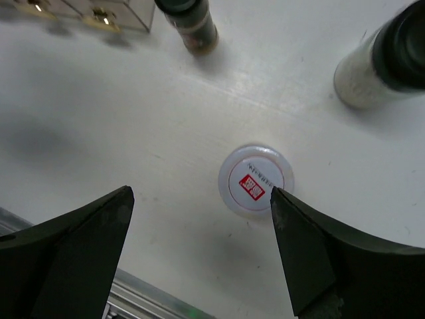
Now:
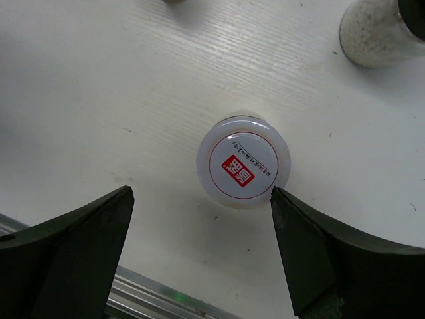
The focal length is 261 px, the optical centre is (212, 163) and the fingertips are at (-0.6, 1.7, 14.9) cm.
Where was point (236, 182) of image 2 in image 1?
[250, 196]
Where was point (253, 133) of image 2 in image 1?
[263, 157]
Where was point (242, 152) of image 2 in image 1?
[255, 172]
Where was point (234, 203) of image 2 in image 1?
[249, 214]
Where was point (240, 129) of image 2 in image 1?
[253, 154]
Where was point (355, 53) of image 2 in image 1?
[347, 97]
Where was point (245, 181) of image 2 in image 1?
[257, 196]
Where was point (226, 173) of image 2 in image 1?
[242, 189]
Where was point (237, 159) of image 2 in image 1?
[251, 178]
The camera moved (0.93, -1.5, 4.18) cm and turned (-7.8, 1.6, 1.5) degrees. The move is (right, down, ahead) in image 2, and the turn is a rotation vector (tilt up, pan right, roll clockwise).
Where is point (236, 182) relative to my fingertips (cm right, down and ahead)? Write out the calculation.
In image 1: (250, 196)
Lens distortion: small
With the camera's turn undone = (250, 196) rotated by (7.8, -1.6, -1.5) degrees = (243, 159)
Disparity in y = 159 - 182 = -23 px
Pixels from centre = 159 - 163 = -4 px
Depth = (focal length · move down - pixels from centre · move ahead) / disparity = (261 · (-1.5) - (-4) · 4.18) / (-23) = (-391.5 - (-16.72)) / (-23) = -374.78 / (-23) = 16.3 cm
Right of the camera = (x - centre x) · depth / focal length = (236 - 212) · 16.3 / 261 = 1.5 cm
Down from the camera = (y - centre y) · depth / focal length = (182 - 163) · 16.3 / 261 = 1.2 cm
From the fingertips = (right, down, depth) - fingertips = (1.5, 1.2, 16.3) - (-0.6, 1.7, 14.9) = (2.1, -0.5, 1.4) cm
Is that point where the fingertips would close? maybe
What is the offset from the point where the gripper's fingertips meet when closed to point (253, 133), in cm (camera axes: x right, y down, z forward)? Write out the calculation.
In image 1: (263, 157)
Lens distortion: small
With the camera's turn undone = (263, 157) rotated by (7.8, -1.6, -1.5) degrees = (255, 120)
Disparity in y = 120 - 133 = -13 px
Pixels from centre = 120 - 163 = -43 px
Depth = (focal length · move down - pixels from centre · move ahead) / disparity = (261 · (-1.5) - (-43) · 4.18) / (-13) = (-391.5 - (-179.74)) / (-13) = -211.76 / (-13) = 16.3 cm
Right of the camera = (x - centre x) · depth / focal length = (253 - 212) · 16.3 / 261 = 2.6 cm
Down from the camera = (y - centre y) · depth / focal length = (133 - 163) · 16.3 / 261 = -1.9 cm
From the fingertips = (right, down, depth) - fingertips = (2.6, -1.9, 16.3) - (-0.6, 1.7, 14.9) = (3.2, -3.6, 1.4) cm
Is that point where the fingertips would close? no
